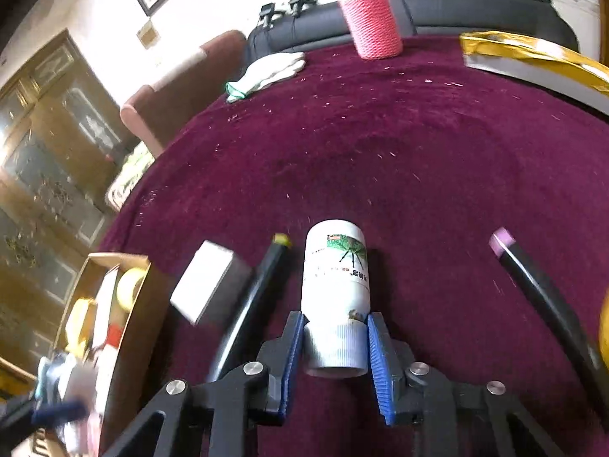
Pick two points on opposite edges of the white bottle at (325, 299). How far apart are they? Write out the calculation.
Physical span ≈ 3.3 cm
Endpoints: (301, 299), (370, 299)
Span in pixels = 370 − 301 = 69 px
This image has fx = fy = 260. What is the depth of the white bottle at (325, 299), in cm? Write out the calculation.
Distance = focal length × physical span ÷ span in pixels = 260 × 3.3 ÷ 69 = 12.4 cm
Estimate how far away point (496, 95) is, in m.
0.205
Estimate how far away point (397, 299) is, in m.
0.138
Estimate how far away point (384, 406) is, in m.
0.073
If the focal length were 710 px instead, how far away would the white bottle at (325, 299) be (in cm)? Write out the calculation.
Distance = focal length × physical span ÷ span in pixels = 710 × 3.3 ÷ 69 = 34.0 cm
